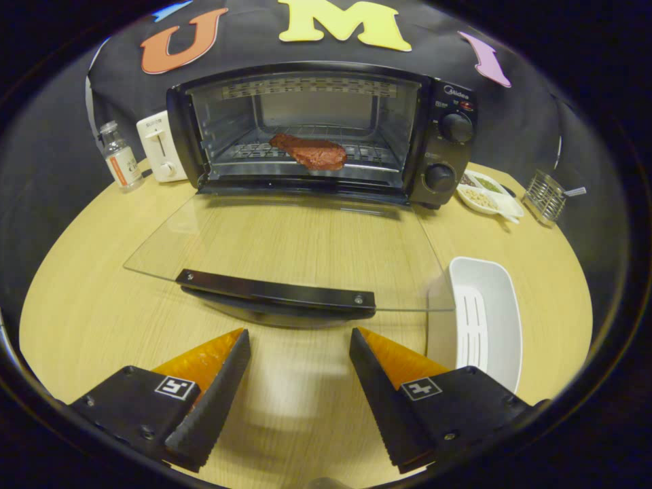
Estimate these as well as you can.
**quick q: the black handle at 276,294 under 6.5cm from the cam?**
nope

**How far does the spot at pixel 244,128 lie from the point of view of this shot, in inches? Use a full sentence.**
Looking through the camera, the spot at pixel 244,128 is about 12.7in away.

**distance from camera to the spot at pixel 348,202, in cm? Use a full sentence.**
Seen from the camera, the spot at pixel 348,202 lies at a depth of 28.2cm.

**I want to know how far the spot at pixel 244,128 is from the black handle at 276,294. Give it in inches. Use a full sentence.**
Measured in 3D, the distance from the spot at pixel 244,128 to the black handle at 276,294 is 14.2in.

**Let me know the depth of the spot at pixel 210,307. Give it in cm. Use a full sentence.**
The spot at pixel 210,307 sits 15.7cm from the camera.

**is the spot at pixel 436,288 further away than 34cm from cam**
nope

